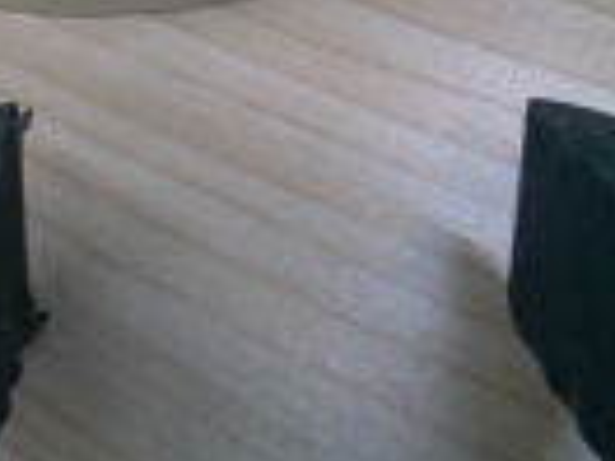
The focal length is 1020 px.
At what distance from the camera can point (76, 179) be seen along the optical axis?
0.114 m

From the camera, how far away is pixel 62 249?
111 mm

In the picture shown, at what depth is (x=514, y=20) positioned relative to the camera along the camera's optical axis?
0.130 metres

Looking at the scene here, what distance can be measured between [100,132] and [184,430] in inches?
1.41

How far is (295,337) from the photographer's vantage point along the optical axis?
0.110m

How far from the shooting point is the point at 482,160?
0.121 m

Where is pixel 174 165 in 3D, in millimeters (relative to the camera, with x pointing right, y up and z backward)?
(-16, 8, -116)

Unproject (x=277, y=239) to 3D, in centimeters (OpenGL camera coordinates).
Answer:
(-0.4, -0.1, -11.4)

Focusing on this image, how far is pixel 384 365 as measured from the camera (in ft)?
0.359

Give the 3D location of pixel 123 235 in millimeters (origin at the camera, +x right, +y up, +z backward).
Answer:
(-21, 0, -112)

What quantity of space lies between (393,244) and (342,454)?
2.4cm

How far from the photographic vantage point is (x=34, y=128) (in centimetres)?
11.6

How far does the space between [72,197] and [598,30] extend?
0.069m

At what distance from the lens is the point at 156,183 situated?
0.378 ft

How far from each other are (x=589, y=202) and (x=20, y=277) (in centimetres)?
5.0

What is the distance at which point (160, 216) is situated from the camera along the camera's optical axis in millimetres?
114
